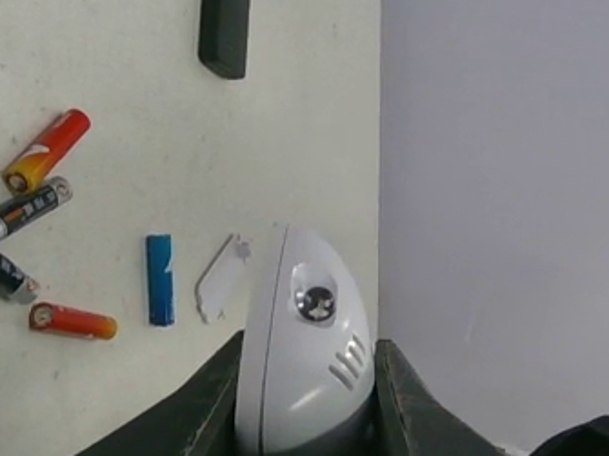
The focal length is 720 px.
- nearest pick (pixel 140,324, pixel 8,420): Pixel 8,420.
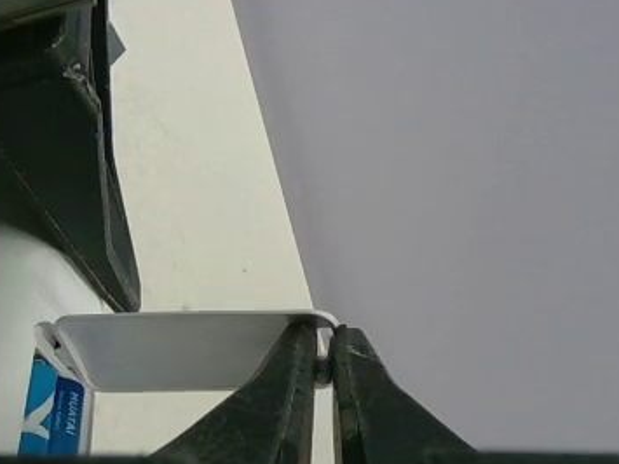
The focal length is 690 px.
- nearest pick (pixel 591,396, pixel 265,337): Pixel 265,337.
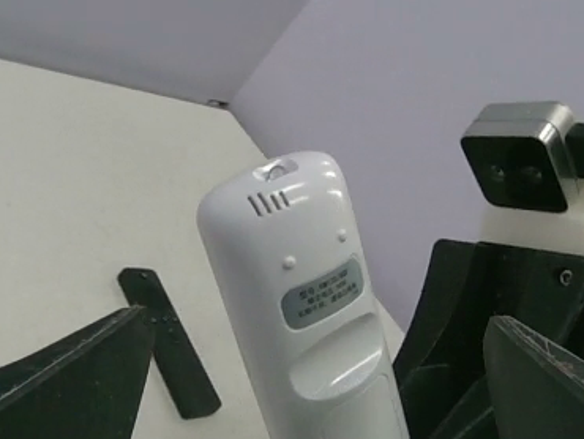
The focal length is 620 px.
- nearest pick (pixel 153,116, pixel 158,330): Pixel 158,330.
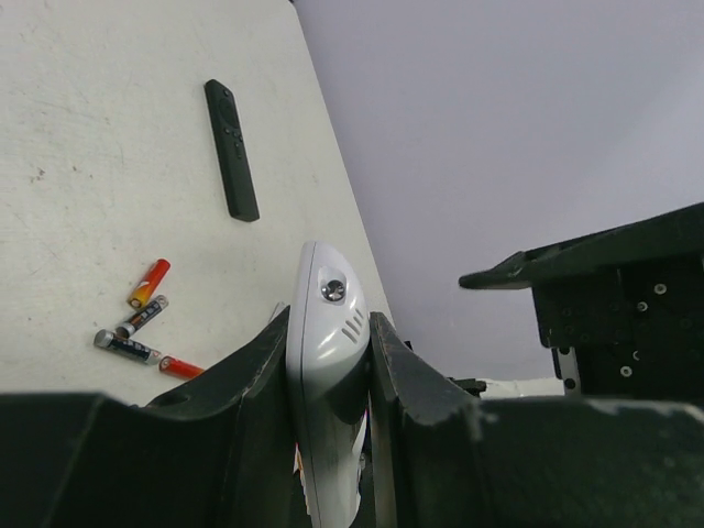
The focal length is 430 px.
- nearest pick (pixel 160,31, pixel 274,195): Pixel 160,31.
